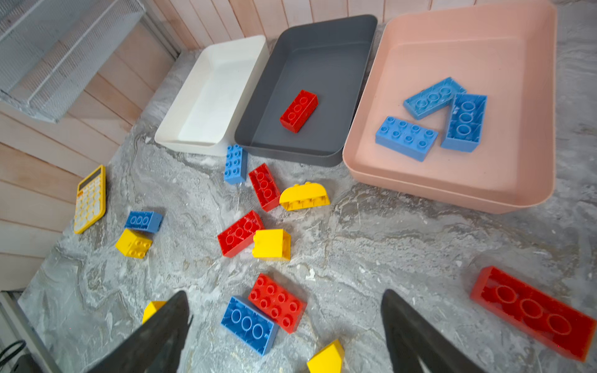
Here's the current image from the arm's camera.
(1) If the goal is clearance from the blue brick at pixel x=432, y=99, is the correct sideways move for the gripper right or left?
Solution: left
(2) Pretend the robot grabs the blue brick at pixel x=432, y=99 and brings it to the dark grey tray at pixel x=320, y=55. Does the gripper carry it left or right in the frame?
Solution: left
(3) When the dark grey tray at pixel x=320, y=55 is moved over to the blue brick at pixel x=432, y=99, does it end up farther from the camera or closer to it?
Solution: closer
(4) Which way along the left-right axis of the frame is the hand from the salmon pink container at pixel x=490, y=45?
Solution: left
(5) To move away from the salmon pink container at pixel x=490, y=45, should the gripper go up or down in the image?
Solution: down
